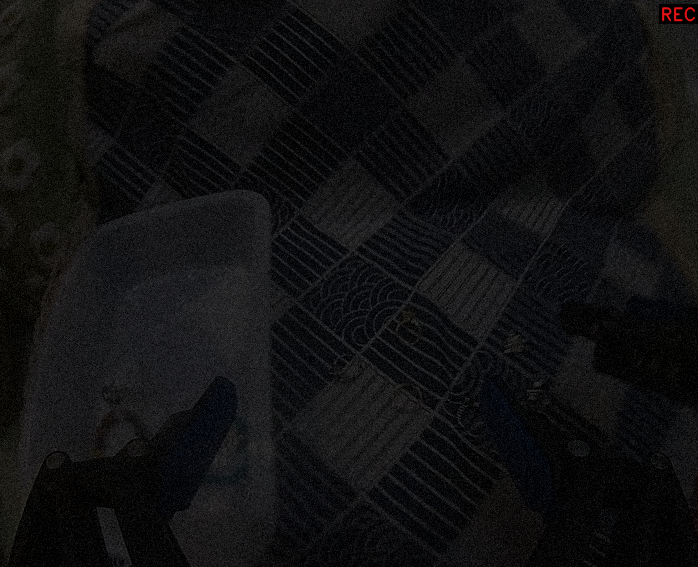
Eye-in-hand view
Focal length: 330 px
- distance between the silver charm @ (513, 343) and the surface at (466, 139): 7.9 inches
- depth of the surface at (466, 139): 11.5 inches
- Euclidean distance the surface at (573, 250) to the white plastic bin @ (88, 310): 19.2 inches
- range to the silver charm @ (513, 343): 9.7 inches
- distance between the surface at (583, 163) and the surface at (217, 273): 17.0 inches
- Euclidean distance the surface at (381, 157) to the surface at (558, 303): 8.8 inches
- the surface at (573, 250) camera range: 11.2 inches
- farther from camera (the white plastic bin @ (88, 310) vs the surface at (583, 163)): the surface at (583, 163)
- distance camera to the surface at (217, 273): 12.1 inches
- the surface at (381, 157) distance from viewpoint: 12.1 inches
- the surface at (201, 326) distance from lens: 10.7 inches
